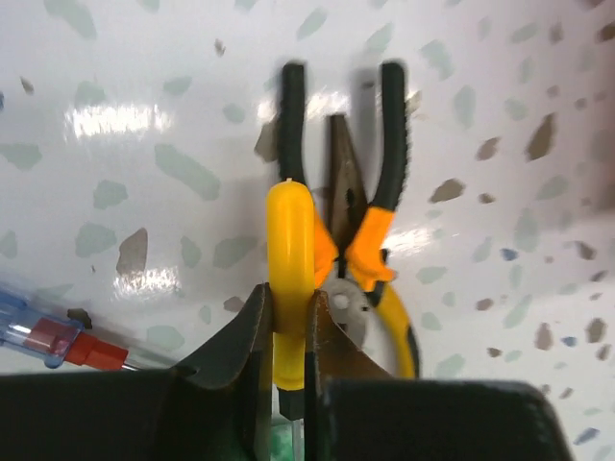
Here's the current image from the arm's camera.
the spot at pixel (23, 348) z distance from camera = 15 cm
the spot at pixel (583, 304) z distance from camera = 23 cm
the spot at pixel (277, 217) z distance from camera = 13 cm
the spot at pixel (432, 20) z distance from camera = 17 cm
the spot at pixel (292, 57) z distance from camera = 16 cm
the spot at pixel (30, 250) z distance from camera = 15 cm
